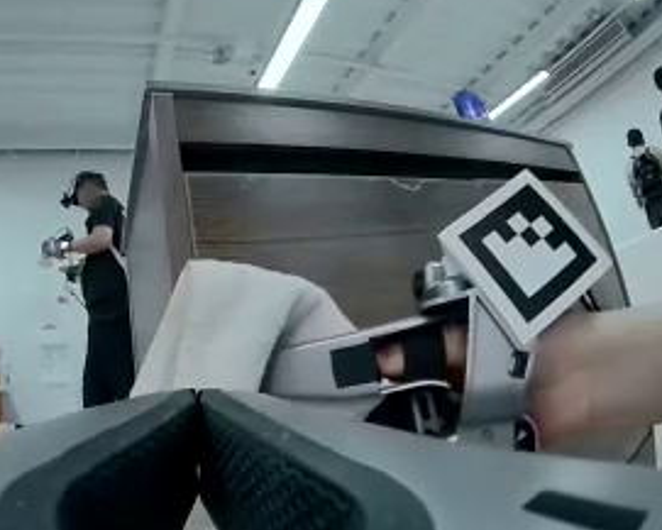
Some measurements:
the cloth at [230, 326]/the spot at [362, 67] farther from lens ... the spot at [362, 67]
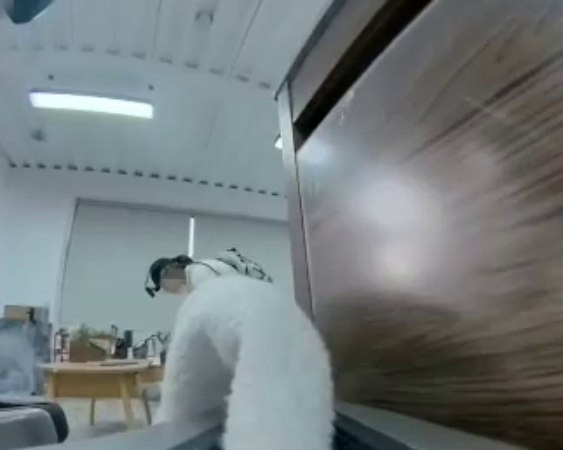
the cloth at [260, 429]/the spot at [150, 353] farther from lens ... the spot at [150, 353]
